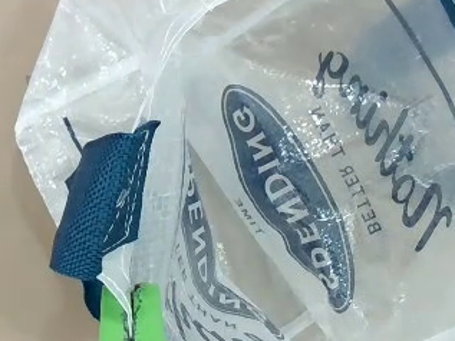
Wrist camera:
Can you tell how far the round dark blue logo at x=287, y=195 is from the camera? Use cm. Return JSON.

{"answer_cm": 30.5}

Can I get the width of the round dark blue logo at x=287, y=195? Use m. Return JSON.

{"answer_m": 0.043}

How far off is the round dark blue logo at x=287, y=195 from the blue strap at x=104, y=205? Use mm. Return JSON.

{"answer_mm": 191}

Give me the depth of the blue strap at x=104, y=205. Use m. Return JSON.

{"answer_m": 0.137}

